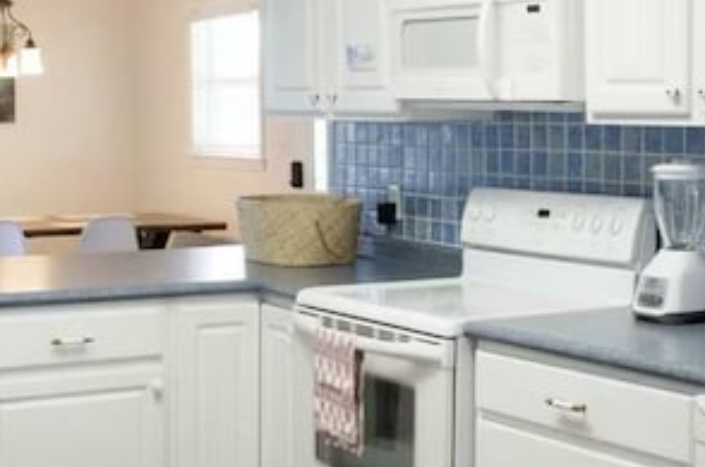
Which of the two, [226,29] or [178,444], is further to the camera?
[226,29]

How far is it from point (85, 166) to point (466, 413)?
20.8ft

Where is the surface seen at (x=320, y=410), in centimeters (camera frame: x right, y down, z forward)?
(-8, 43, 372)

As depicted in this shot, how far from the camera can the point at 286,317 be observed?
4000 millimetres

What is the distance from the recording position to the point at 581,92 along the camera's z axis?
3.49 metres

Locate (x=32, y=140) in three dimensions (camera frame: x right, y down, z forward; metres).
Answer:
(-1.91, -0.56, 9.13)

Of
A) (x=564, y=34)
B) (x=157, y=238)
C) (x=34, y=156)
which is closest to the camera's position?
(x=564, y=34)

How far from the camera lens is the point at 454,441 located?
130 inches

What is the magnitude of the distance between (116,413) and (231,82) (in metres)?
4.48

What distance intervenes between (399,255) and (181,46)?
442 cm

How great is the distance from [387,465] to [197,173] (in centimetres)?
528

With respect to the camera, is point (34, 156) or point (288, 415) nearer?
point (288, 415)

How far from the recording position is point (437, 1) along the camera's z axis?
3900 millimetres

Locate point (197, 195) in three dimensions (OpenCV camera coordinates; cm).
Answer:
(-87, -22, 864)

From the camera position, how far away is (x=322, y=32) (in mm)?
4458

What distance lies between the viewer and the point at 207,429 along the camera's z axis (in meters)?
4.10

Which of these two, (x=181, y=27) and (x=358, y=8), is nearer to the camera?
(x=358, y=8)

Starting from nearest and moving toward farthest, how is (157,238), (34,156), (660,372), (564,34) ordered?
(660,372)
(564,34)
(157,238)
(34,156)

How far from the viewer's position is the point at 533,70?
3547mm

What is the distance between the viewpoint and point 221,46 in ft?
27.4

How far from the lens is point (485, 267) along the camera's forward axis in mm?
4053

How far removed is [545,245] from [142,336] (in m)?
1.07

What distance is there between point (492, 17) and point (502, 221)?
0.58 meters
